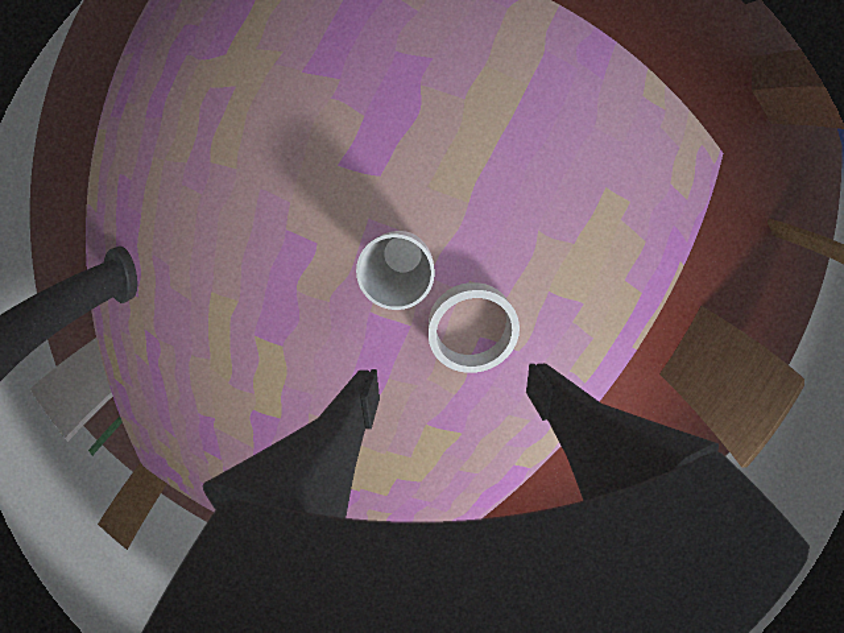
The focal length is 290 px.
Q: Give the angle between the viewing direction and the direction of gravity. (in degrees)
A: 24
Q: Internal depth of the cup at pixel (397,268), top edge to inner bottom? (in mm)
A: 69
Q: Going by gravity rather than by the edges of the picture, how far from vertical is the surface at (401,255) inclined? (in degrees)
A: 90
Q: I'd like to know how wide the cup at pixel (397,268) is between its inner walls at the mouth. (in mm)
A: 52
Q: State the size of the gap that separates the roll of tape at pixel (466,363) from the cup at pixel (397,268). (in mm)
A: 32
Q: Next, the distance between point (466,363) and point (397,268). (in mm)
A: 122
